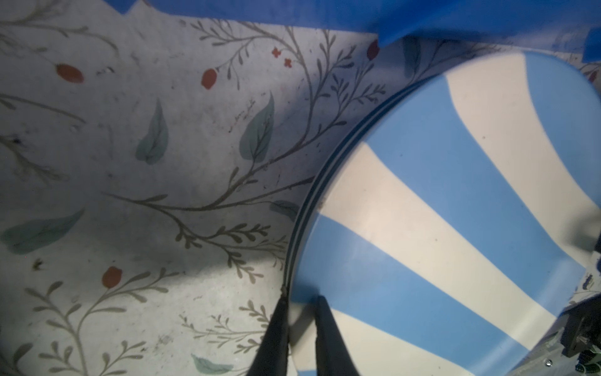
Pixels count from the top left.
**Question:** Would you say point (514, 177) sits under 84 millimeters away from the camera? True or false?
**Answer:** false

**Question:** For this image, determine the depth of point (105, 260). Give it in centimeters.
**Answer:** Looks like 10.0 centimeters.

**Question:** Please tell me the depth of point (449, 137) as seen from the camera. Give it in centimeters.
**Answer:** Depth: 9.0 centimeters.

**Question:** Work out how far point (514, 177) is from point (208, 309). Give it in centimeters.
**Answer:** About 18.1 centimeters.

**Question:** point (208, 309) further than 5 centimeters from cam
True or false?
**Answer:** true

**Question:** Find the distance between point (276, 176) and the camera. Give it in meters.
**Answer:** I'd estimate 0.113 meters.

